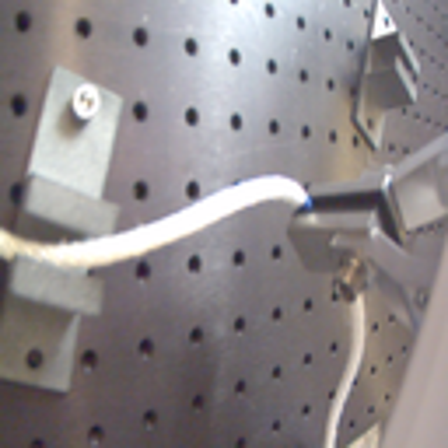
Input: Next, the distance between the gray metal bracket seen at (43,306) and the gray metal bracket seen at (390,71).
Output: 22.3 cm
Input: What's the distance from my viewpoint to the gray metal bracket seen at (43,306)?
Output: 12.1 cm
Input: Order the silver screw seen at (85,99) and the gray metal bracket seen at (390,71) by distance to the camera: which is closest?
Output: the silver screw
